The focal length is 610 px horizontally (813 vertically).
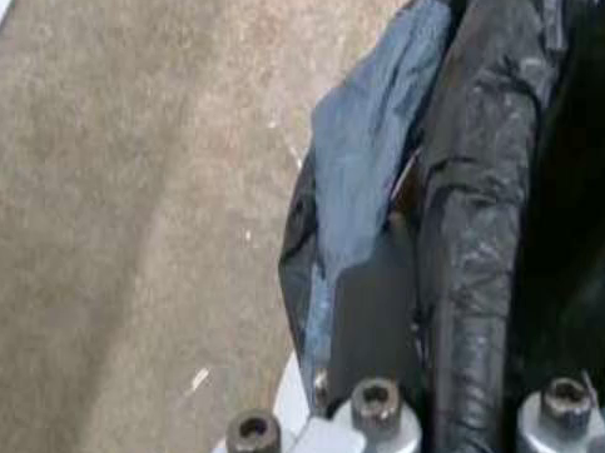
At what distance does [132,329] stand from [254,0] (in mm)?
235

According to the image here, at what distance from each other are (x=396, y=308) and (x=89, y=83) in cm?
42.1

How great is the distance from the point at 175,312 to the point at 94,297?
55mm

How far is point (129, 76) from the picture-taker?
1.632 ft

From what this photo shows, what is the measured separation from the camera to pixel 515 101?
0.119m

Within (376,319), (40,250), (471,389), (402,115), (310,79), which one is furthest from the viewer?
(310,79)

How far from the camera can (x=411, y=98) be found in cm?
14.9

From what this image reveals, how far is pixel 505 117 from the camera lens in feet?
0.386

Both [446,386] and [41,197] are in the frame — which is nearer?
[446,386]

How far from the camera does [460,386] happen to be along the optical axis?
0.329ft

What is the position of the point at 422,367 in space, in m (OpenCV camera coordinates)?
(0.022, 0.019, 0.108)

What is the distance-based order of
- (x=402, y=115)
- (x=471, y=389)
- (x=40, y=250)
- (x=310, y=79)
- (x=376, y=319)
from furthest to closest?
(x=310, y=79)
(x=40, y=250)
(x=402, y=115)
(x=376, y=319)
(x=471, y=389)

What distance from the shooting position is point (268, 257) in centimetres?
47.7

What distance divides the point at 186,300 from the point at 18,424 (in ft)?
0.395

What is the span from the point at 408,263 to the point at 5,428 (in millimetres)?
367

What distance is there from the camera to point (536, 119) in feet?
0.388

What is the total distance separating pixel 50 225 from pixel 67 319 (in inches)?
2.09

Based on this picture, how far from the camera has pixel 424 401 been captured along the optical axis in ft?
0.344

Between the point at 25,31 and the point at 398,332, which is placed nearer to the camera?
the point at 398,332

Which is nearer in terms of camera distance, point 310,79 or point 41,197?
point 41,197

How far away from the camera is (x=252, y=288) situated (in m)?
0.468

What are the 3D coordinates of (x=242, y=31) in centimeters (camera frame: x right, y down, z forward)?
(-4.8, -12.2, 52.8)

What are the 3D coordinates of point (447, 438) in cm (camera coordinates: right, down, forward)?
(2.4, 2.6, 9.8)
